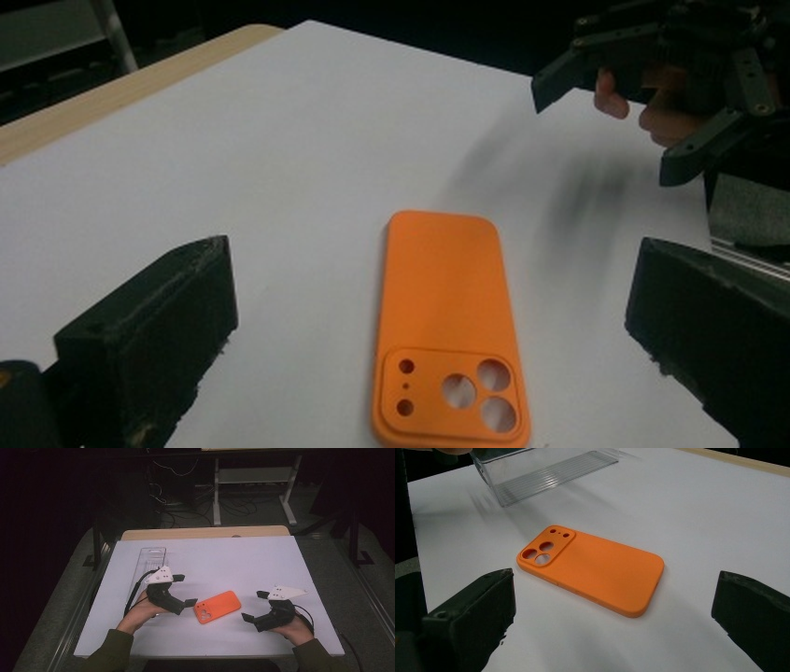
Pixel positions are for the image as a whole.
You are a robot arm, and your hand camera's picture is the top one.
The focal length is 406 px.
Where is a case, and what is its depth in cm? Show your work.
Location: (451, 323)
Edges: (377, 329), (513, 329)
Size in the image = 513 - 377 = 136 px
Real size ≈ 7.5 cm
Distance from the camera = focal length × real size / size in the image = 406 × 7.5 / 136 = 22.4 cm
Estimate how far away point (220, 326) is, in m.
0.081
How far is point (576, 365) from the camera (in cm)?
22.5
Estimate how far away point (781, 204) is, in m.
1.372
